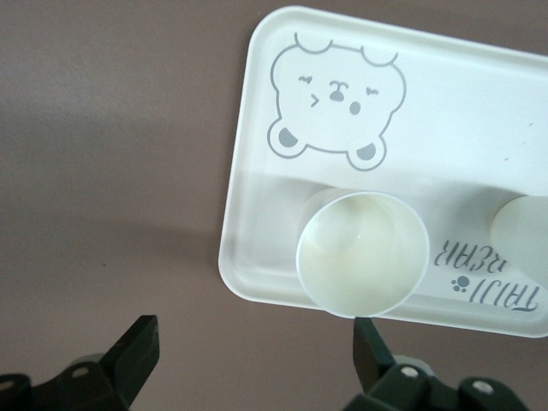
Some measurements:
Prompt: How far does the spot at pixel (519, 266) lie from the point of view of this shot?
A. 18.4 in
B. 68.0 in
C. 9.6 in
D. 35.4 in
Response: C. 9.6 in

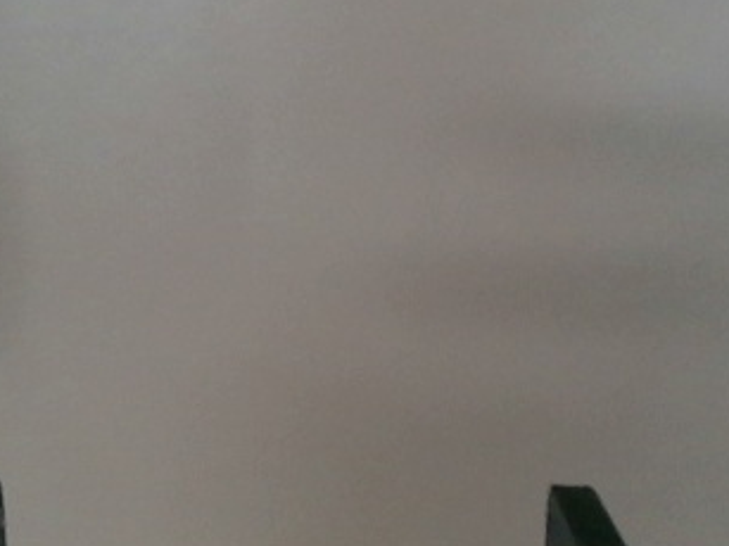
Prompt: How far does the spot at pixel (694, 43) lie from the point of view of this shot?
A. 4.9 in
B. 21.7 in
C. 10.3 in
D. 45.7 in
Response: B. 21.7 in

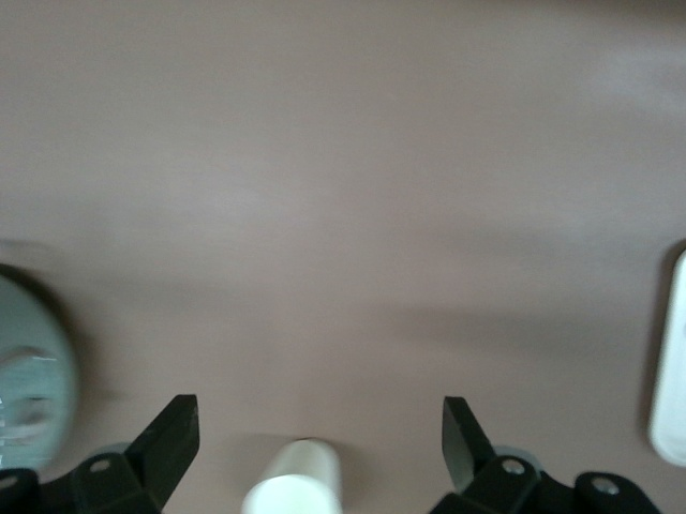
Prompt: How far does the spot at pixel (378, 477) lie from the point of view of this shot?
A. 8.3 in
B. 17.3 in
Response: B. 17.3 in

